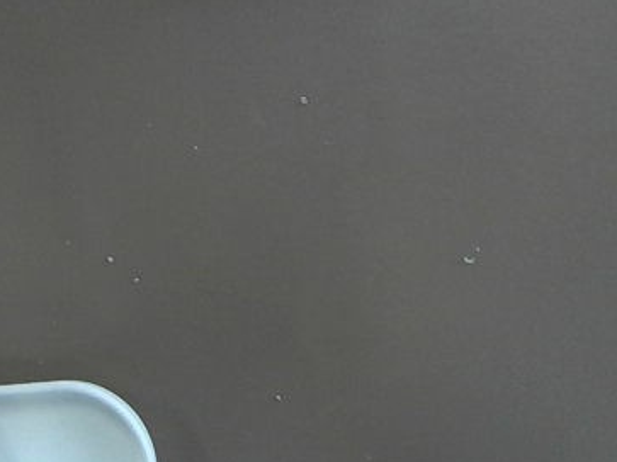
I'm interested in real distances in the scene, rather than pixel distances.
So how far is the spot at pixel x=306, y=28 from the spot at pixel x=232, y=340? A rough figure will do.
Somewhere around 12 centimetres.

What's the depth to the spot at pixel x=160, y=192? A rough figure will do.
Maybe 30 centimetres.

depth of the spot at pixel x=390, y=148
A rough figure will do.
That's 29 centimetres.

Please tell me the depth of the spot at pixel x=22, y=230 as seen from the camera. A rough figure will do.
About 31 centimetres from the camera.

Depth of the spot at pixel x=232, y=340 from the viewer? A rough figure will do.
That's 30 centimetres.

what depth is the spot at pixel x=97, y=58 at
A rough figure will do.
I'd say 30 centimetres.

what's the real distance the spot at pixel x=301, y=182 to the spot at pixel x=97, y=58
A rough figure will do.
Approximately 9 centimetres.

